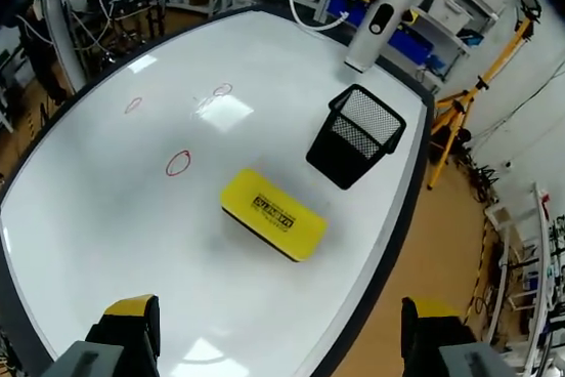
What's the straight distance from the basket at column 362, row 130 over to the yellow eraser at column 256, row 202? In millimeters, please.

127 millimeters

